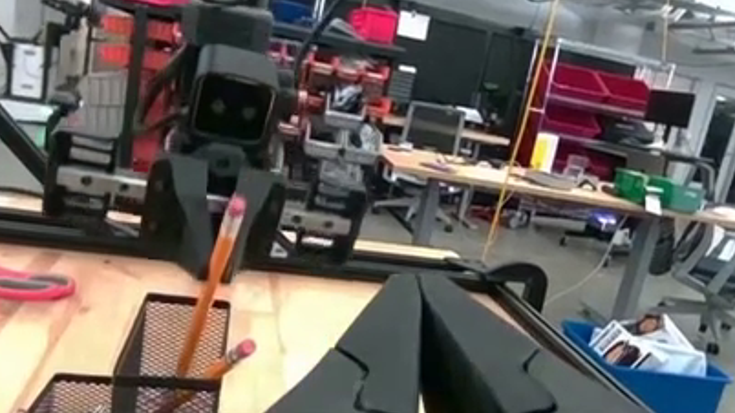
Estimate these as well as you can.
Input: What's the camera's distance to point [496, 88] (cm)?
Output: I'd estimate 458.0 cm.
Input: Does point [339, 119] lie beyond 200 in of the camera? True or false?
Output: false
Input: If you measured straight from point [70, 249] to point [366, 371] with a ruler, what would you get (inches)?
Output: approx 27.0 in
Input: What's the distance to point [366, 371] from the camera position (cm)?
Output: About 6.8 cm.
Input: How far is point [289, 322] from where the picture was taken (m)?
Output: It's 0.600 m away.
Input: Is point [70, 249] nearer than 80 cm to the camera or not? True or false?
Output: true
